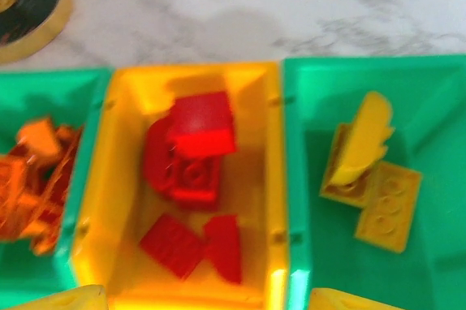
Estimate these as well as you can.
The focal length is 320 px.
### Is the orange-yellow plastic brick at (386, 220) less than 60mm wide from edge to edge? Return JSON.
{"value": true}

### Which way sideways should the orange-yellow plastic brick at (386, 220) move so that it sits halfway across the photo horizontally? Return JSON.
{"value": "left"}

